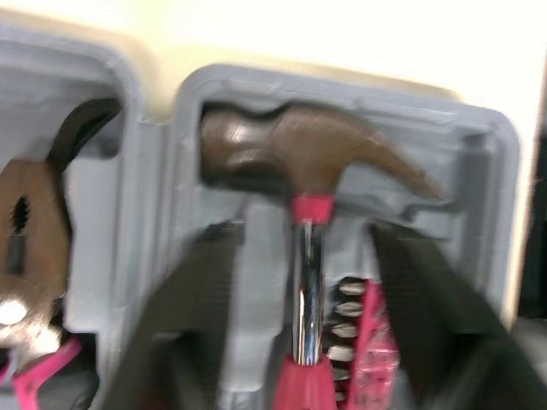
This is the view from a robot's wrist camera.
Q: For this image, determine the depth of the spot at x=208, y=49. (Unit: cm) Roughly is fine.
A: 12cm.
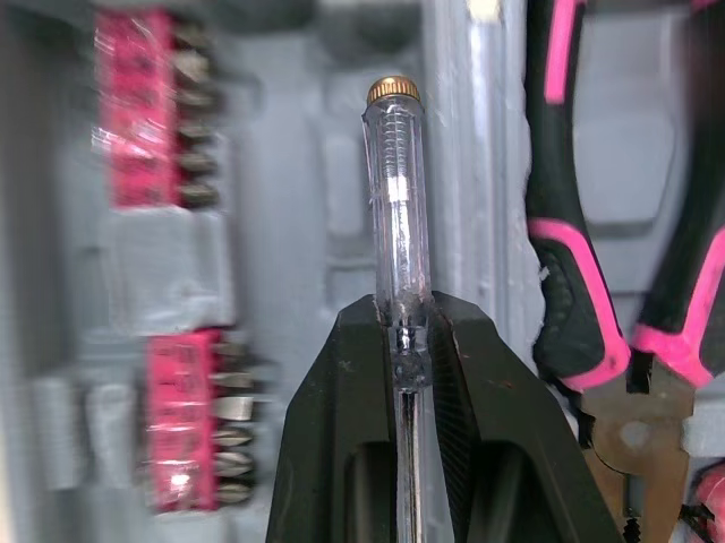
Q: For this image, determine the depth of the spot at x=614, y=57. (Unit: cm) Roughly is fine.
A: 11cm.
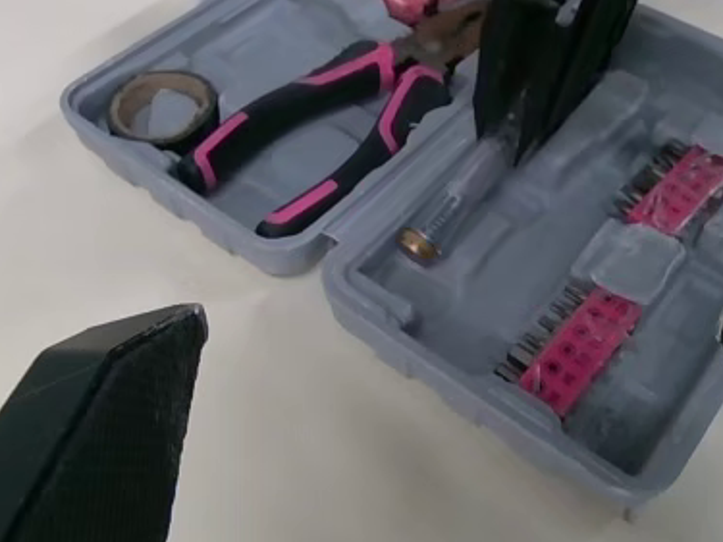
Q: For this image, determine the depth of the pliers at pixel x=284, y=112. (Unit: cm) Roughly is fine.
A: 29cm.
